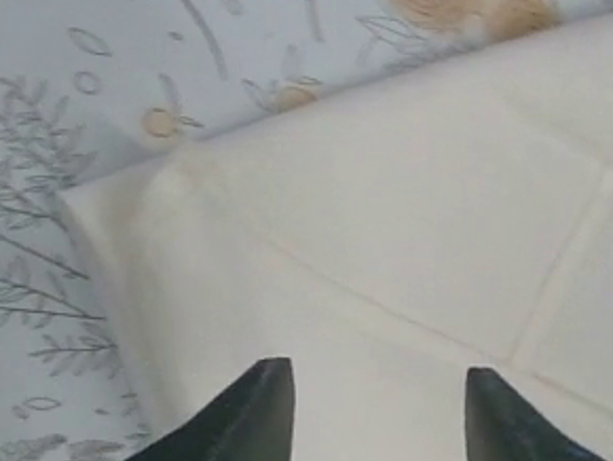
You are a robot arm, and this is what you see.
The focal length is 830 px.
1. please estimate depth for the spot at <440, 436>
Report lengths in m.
0.273 metres
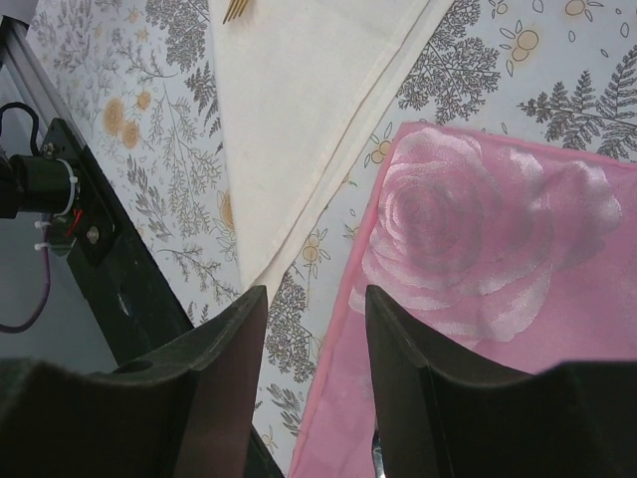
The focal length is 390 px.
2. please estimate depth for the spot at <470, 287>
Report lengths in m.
0.221 metres
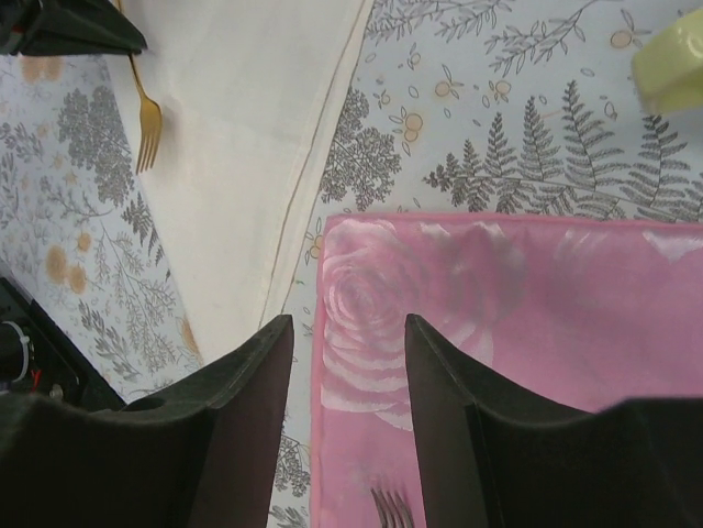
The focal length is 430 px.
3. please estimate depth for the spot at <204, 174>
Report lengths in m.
0.338 metres
